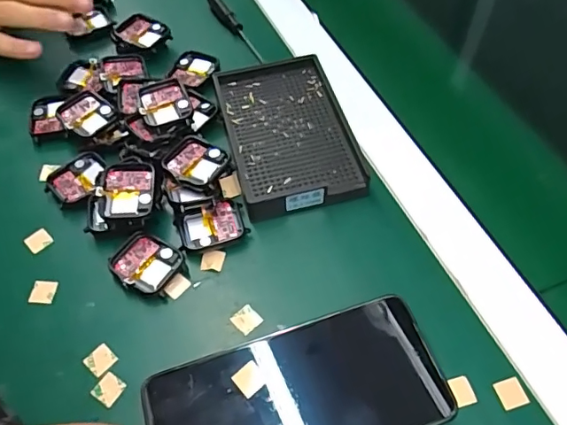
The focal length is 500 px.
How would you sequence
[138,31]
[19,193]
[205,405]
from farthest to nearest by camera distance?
1. [138,31]
2. [19,193]
3. [205,405]

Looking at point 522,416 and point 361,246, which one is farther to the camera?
point 361,246

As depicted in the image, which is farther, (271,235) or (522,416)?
(271,235)

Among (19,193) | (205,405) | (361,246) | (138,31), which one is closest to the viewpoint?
(205,405)

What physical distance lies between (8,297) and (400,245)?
0.262m

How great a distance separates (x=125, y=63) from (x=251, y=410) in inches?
12.12

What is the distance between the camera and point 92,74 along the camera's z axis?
1.439 ft

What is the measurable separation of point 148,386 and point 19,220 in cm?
17.3

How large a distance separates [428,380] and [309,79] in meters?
0.255

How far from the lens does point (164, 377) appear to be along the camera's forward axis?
0.289m

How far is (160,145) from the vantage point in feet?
1.214

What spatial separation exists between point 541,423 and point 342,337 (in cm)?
11.8

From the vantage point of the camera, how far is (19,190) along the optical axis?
38.8 centimetres

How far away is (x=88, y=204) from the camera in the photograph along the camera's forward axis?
364 mm

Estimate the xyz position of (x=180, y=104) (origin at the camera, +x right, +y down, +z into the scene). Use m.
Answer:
(-0.078, -0.082, 0.379)

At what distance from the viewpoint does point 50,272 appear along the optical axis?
0.342 meters

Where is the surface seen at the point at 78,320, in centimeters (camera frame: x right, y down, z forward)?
(-13.1, 6.9, 32.0)

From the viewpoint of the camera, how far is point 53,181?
37.5 cm

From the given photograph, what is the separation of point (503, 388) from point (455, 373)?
1.08 inches

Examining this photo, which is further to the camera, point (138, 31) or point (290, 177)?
point (138, 31)

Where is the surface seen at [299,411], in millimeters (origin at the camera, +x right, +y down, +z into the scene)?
(9, 110, 277)

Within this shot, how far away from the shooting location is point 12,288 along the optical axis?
0.334m

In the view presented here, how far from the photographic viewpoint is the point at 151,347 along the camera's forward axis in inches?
12.24
